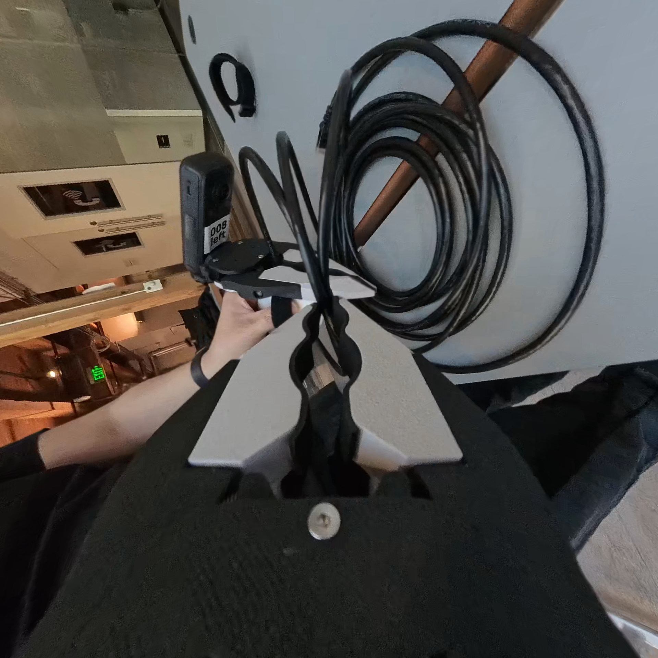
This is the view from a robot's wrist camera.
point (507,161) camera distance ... 0.15 metres
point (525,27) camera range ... 0.13 metres
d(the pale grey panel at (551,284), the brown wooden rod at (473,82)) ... 0.12 metres
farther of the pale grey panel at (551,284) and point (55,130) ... point (55,130)
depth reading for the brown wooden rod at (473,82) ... 0.15 metres
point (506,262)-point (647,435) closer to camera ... point (506,262)
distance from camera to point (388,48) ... 0.18 metres
